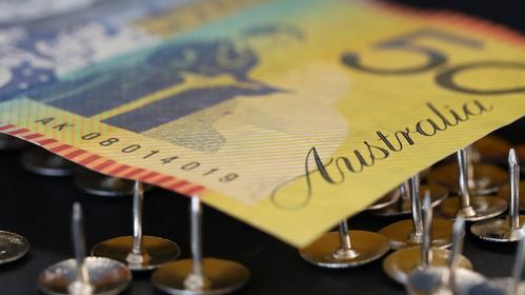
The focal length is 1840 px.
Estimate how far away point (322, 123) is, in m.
0.22
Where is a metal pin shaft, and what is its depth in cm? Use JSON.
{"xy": [79, 244], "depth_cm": 19.2}
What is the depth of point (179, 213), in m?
0.21
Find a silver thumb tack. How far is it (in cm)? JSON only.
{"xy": [138, 243], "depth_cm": 20.1}
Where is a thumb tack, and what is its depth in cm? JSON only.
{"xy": [513, 217], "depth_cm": 20.4}
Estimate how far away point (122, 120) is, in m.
0.22
